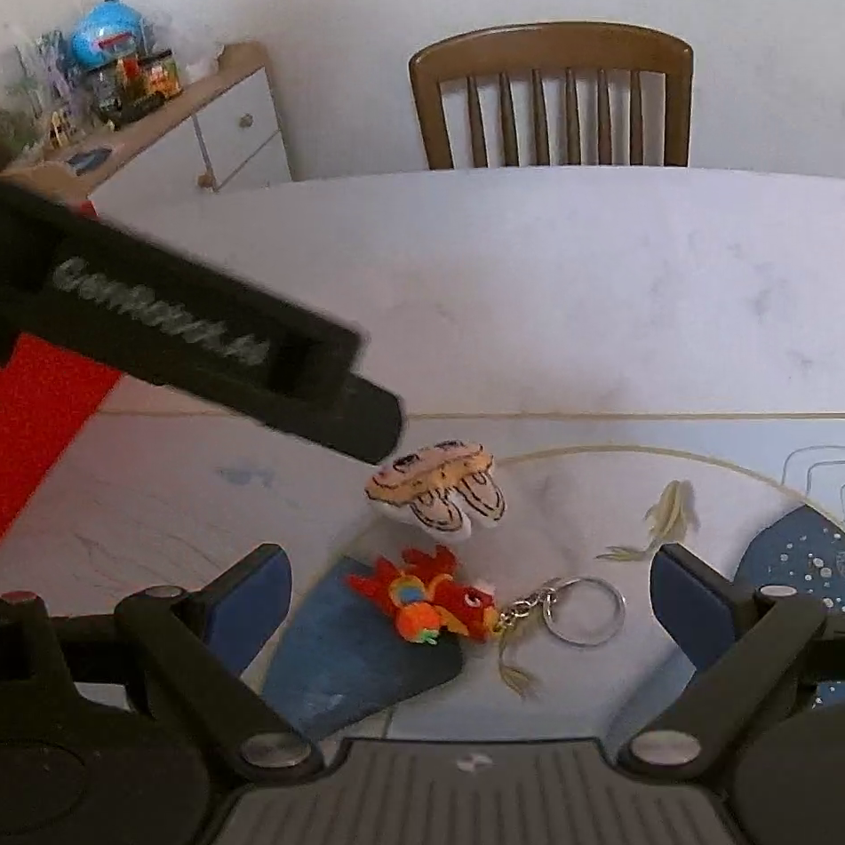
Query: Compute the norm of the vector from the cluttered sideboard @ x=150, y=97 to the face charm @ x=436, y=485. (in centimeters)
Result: 93.3
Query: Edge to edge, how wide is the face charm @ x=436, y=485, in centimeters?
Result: 4.5
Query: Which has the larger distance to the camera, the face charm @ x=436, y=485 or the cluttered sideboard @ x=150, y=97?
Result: cluttered sideboard
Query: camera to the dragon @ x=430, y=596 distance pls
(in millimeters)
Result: 231
